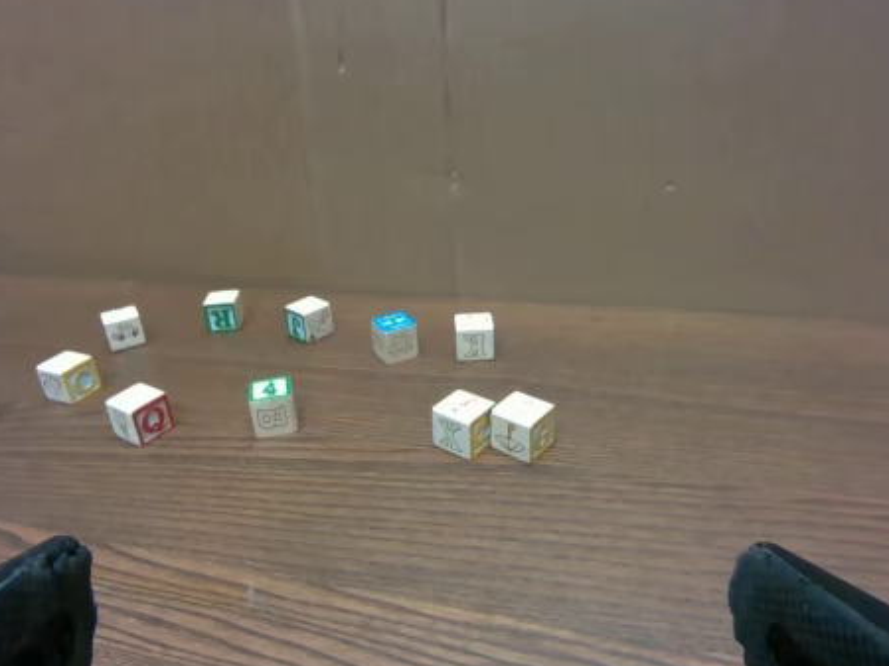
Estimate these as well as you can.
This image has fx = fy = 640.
Seen from the wrist camera, the white block located at (x=461, y=414) is offset from the fingertips by 2.0 centimetres to the right.
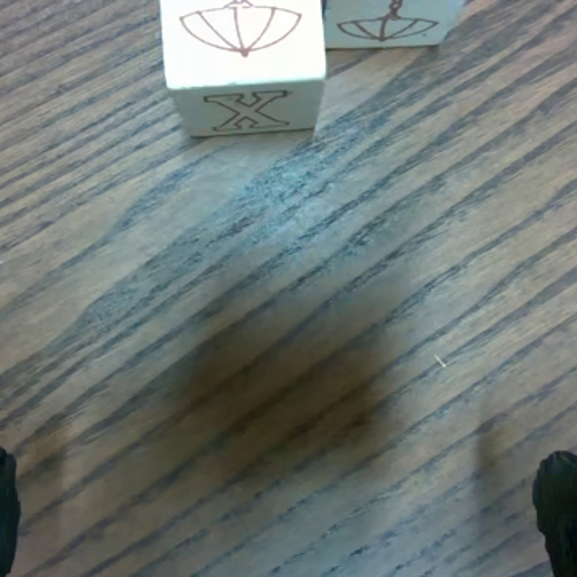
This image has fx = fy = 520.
Seen from the wrist camera, the umbrella drawing located at (x=241, y=26) is offset from the fingertips by 0.9 centimetres to the left.
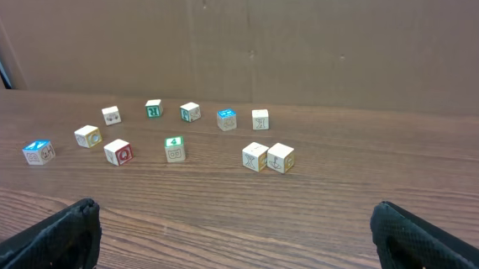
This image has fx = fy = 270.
Seen from the wrist camera, the white block located at (x=255, y=151) is offset from the fingertips by 1.7 centimetres to the right.
